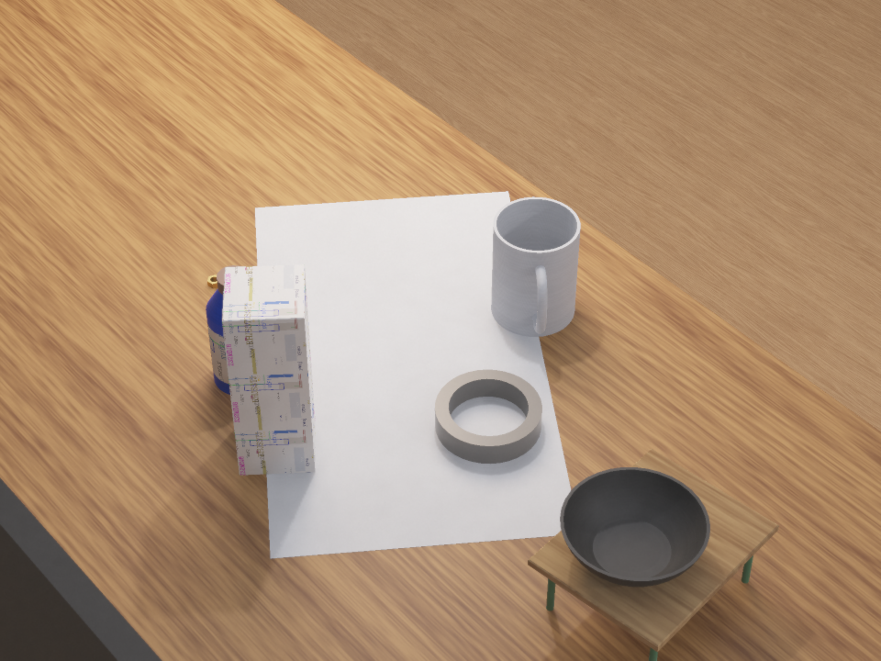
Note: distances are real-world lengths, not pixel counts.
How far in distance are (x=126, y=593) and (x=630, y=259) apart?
65.3 centimetres

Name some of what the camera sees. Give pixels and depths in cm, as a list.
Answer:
- mug (534,276): 175.3 cm

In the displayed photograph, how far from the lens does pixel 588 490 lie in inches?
59.99

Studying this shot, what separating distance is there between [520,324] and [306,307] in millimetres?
291

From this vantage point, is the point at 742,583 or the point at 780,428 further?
the point at 780,428

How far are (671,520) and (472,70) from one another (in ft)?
6.18

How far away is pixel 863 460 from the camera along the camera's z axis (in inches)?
66.31

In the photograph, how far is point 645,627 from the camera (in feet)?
4.77

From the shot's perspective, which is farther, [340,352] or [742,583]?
[340,352]

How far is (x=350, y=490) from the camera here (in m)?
1.66

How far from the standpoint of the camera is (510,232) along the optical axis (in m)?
1.81

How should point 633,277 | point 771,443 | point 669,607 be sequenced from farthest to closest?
point 633,277, point 771,443, point 669,607

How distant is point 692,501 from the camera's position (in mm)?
1509

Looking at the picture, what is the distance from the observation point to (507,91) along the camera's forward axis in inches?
127.63

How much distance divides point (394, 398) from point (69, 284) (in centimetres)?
38.1

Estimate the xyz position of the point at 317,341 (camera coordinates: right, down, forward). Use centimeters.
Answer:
(-12.3, 1.2, 180.2)

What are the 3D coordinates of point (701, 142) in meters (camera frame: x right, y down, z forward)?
(0.455, -0.327, 3.129)

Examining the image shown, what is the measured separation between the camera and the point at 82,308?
1839 millimetres
